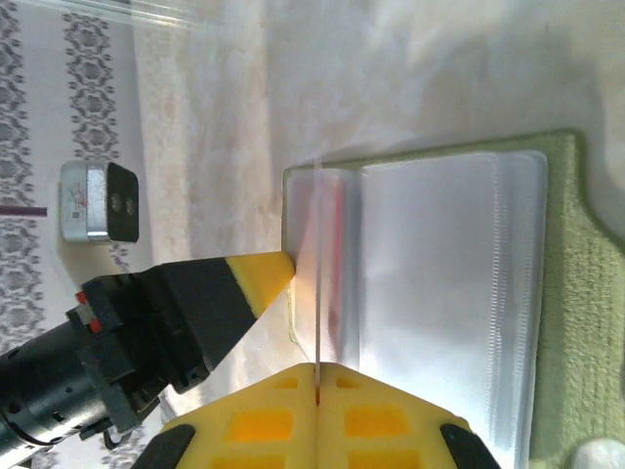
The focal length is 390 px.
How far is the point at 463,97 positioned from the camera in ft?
0.412

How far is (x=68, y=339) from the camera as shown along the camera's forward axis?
18.9cm

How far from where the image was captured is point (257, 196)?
0.272 metres

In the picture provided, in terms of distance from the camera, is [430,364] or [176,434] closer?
[176,434]

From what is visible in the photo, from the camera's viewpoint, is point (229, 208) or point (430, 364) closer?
point (430, 364)

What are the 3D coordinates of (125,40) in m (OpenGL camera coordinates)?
(-0.353, 0.373, -0.716)

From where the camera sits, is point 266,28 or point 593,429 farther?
point 266,28

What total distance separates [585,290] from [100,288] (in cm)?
17.8

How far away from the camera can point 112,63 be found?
0.702m

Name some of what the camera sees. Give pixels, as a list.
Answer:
- thin clear pocket leaf (318, 250)

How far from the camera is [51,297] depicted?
0.633 meters

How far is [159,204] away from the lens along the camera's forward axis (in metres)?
0.580

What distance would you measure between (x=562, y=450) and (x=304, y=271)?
13.5cm

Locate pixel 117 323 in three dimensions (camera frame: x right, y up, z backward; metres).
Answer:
(-0.085, -0.037, -0.165)

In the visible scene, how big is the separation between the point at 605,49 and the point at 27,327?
76.9cm

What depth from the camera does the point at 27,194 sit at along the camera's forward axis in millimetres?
626

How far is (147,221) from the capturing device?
0.681 meters

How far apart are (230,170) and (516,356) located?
0.833ft
